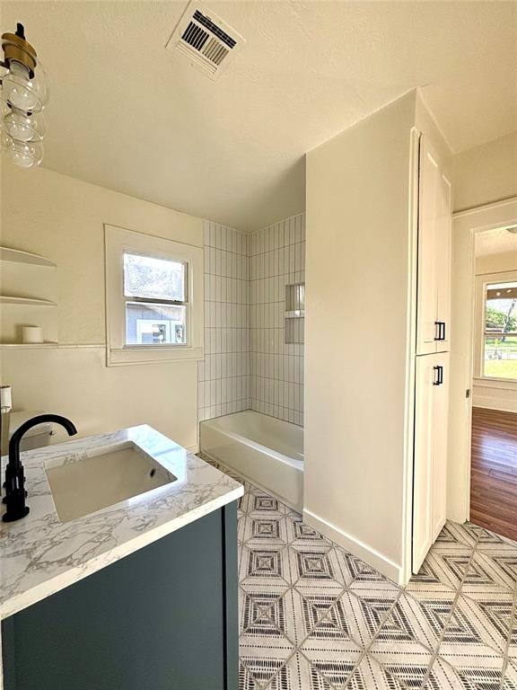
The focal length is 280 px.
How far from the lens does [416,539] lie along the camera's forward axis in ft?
4.99

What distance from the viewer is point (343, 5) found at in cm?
102

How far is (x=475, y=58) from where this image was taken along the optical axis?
1.21 meters

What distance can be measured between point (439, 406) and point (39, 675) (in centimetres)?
196

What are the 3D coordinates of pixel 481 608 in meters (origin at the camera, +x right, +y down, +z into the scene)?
(1.08, 1.27, 1.37)

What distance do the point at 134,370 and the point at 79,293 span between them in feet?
2.58

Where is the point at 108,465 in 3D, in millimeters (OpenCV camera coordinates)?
(-615, 494, 1156)

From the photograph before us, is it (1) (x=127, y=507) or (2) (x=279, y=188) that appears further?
(2) (x=279, y=188)

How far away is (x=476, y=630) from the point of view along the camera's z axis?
1268 mm

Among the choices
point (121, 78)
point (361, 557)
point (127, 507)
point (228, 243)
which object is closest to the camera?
point (127, 507)

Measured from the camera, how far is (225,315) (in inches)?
130

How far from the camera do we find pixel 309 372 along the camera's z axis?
1.89 m

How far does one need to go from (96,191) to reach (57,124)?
28.5 inches

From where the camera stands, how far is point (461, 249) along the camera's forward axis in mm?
1899

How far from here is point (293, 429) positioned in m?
3.02

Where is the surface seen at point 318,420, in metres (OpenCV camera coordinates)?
(0.39, 0.49, 1.83)

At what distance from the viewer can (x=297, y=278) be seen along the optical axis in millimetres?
2955

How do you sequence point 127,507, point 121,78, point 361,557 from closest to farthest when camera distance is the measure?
1. point 127,507
2. point 121,78
3. point 361,557

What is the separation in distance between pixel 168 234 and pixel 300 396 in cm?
211

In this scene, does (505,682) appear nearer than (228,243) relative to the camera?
Yes

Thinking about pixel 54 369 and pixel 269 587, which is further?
pixel 54 369

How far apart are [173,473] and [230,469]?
1.94 m

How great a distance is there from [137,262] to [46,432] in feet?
5.13
